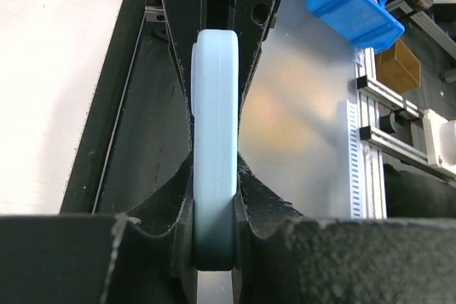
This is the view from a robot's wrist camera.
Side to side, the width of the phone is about 1.2 centimeters.
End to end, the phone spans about 6.9 centimeters.
